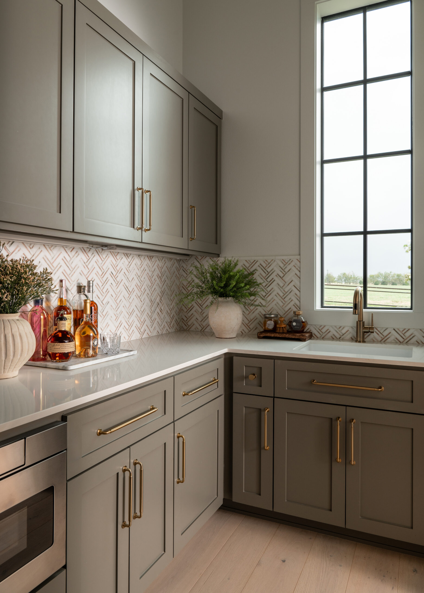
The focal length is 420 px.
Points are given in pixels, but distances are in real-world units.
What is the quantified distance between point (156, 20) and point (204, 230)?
140 cm

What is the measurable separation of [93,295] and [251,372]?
2.89 feet

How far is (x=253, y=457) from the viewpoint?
2.06 metres

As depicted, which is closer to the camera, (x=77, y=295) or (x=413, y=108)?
(x=77, y=295)

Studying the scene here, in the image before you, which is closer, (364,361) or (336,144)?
(364,361)

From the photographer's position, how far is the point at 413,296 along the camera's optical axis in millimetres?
2338

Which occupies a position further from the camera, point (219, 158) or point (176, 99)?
point (219, 158)

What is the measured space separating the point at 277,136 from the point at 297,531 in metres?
2.24

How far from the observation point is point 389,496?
1.81 m

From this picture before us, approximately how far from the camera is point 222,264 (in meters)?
2.72

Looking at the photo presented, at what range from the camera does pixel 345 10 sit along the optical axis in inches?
101

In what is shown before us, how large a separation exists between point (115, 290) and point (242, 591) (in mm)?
1491

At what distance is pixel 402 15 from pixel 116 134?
6.29ft

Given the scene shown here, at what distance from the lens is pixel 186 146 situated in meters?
2.34

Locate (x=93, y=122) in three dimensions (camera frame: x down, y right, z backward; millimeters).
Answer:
(-685, -466, -1644)

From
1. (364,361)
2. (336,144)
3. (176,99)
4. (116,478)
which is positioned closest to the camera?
(116,478)

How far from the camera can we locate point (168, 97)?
2.15 meters

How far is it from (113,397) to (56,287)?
0.76 m

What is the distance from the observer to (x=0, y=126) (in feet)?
4.21

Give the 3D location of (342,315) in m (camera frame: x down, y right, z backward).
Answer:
(0.11, 0.77, -2.46)

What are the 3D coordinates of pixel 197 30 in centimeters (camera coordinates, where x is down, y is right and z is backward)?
(-186, -10, -291)

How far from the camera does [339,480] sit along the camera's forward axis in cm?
189

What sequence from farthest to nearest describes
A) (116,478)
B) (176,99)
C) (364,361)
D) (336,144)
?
(336,144) → (176,99) → (364,361) → (116,478)
